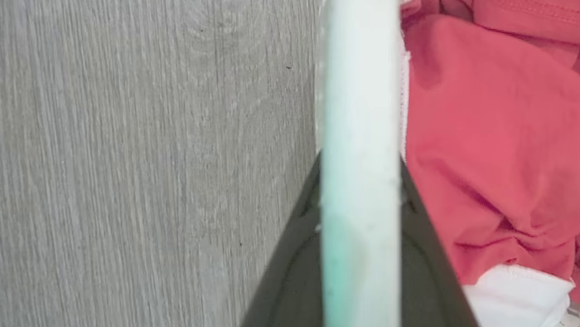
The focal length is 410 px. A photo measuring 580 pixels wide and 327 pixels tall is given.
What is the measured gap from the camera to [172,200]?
0.270m

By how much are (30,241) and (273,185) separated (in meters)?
0.138

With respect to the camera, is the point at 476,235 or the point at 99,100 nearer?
the point at 476,235

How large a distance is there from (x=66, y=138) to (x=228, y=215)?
0.332 feet

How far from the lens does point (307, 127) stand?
26.9 cm

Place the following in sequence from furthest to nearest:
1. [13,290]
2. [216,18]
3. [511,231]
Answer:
[13,290] → [216,18] → [511,231]

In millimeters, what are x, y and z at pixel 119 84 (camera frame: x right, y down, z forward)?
(-98, -47, 253)

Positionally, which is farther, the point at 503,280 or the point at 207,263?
the point at 207,263

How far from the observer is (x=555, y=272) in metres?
0.193

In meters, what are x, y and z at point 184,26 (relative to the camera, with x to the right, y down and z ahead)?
(-0.063, -0.083, 0.250)

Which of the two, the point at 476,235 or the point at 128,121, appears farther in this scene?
the point at 128,121

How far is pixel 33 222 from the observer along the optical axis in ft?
0.868

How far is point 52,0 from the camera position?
240mm

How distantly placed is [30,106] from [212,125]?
9.7 cm

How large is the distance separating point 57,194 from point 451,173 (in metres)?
0.221

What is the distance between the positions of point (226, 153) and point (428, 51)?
0.148m

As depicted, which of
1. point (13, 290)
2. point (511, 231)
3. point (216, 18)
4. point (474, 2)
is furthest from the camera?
point (13, 290)

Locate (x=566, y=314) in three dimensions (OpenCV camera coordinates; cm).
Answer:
(14.5, 8.2, 20.2)

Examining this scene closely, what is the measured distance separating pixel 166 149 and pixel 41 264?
94 millimetres

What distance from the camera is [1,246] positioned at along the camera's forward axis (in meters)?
0.266

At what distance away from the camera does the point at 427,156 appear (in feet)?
0.528

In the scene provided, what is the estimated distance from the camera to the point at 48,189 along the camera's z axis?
10.29 inches

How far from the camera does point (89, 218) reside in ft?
0.875
